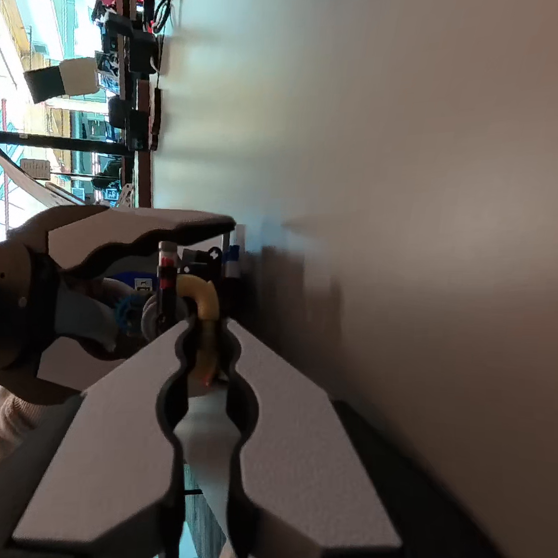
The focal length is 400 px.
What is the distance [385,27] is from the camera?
0.112 meters

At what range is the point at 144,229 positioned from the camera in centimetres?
19.0

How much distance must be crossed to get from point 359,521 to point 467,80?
3.15 inches

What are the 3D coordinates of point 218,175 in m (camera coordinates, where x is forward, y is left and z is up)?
(0.277, 0.042, 0.065)

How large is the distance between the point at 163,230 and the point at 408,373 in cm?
13.4

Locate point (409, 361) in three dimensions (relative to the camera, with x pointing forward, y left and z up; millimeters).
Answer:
(91, -28, -19)

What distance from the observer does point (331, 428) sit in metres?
0.085

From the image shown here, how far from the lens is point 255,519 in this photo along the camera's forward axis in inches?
2.51

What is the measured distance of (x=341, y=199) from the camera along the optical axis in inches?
4.89

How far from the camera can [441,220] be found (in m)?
0.088

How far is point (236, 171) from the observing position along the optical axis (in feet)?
0.765

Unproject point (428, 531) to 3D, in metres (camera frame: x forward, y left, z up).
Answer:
(0.064, -0.024, -0.042)

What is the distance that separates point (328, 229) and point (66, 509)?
4.06 inches

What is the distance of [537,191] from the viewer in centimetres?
7.1

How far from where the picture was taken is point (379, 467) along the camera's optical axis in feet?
0.249
